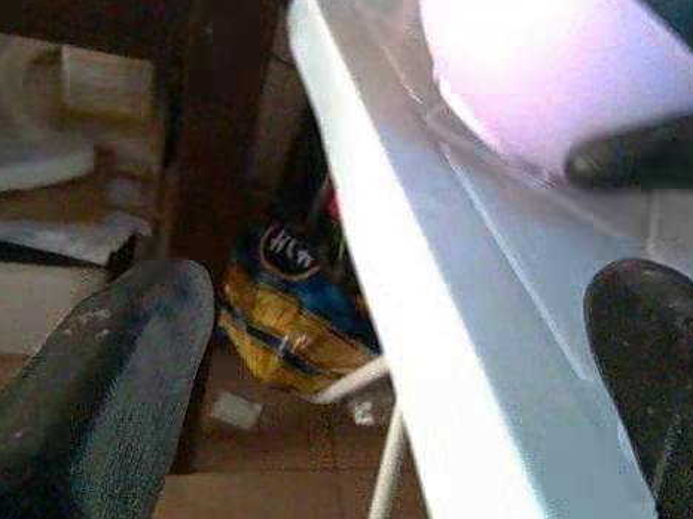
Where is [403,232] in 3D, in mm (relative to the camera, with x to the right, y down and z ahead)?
(20, -9, 207)

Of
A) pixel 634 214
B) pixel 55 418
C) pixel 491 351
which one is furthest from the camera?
pixel 634 214

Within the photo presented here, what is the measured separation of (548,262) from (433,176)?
0.06 metres

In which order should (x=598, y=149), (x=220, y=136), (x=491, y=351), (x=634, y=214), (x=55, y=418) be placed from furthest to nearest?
(x=220, y=136), (x=634, y=214), (x=598, y=149), (x=491, y=351), (x=55, y=418)

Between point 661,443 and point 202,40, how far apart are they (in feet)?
1.43

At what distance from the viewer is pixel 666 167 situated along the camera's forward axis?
179mm

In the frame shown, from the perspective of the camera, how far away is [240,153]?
0.52 metres

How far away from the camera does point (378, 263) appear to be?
0.22 meters

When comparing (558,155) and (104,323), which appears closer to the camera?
(104,323)

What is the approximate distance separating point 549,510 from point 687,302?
6.6cm

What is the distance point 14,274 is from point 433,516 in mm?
809

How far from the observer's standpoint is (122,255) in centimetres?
85.2

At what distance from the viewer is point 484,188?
0.23m

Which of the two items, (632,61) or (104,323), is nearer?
(104,323)

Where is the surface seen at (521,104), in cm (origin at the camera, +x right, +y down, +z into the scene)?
(5.8, -5.1, 19.6)

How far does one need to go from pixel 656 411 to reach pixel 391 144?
17.7 centimetres

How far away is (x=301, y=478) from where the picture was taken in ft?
2.96

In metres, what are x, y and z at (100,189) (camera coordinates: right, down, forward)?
(-0.355, -0.102, 0.872)

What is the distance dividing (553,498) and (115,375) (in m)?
0.10

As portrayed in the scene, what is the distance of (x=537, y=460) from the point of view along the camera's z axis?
0.442 ft

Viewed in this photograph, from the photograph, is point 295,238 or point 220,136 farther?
point 295,238

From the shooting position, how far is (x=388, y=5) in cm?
41.2

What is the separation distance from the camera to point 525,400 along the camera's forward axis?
0.15 m
